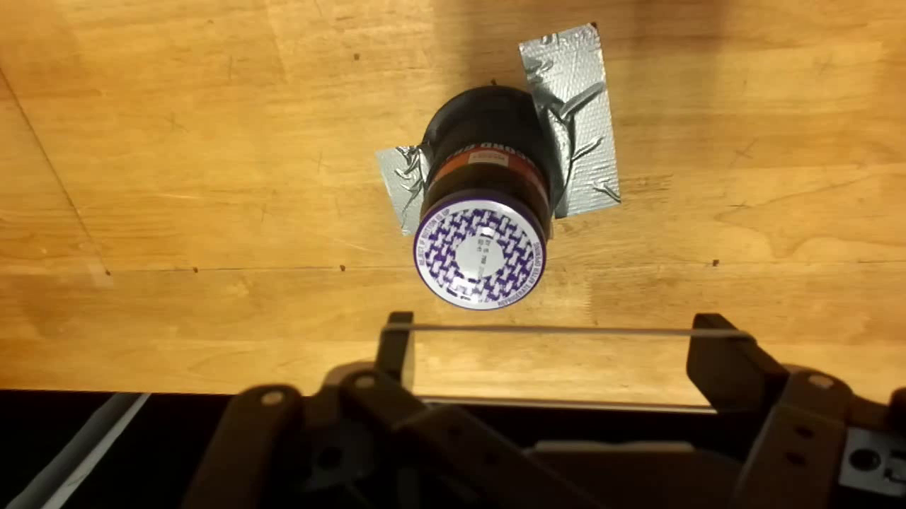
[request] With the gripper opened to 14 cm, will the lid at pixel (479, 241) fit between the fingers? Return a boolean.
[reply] True
